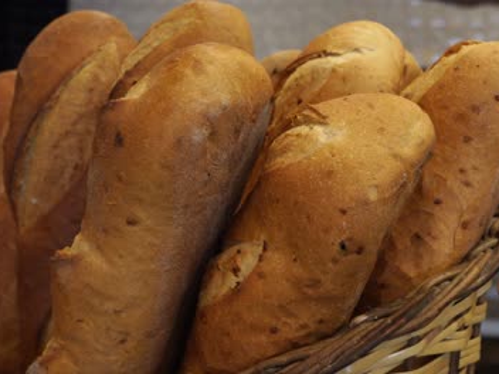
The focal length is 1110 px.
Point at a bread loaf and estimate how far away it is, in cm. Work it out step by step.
Location: (55, 145)
Endpoints: (24, 360), (81, 12)
Apparent span = sqrt((81 - 24)**2 + (360 - 12)**2) = 353 px
Physical span ~ 30.4 cm
Distance = focal length * physical span / apparent span = 1110 * 30.4 / 353 = 95.6 cm
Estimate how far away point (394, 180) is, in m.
0.78
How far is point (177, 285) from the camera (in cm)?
80.9
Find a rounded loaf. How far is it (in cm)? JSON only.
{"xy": [460, 160], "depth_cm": 84.5}
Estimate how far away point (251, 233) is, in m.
0.81
